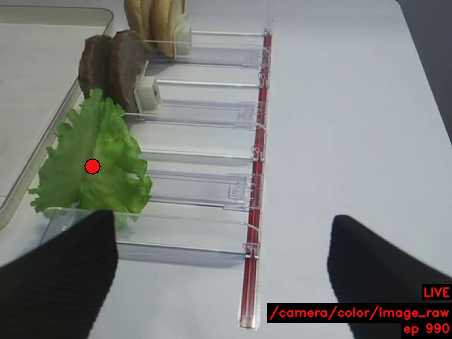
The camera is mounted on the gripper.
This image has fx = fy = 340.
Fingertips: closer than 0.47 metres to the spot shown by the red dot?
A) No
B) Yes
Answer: B
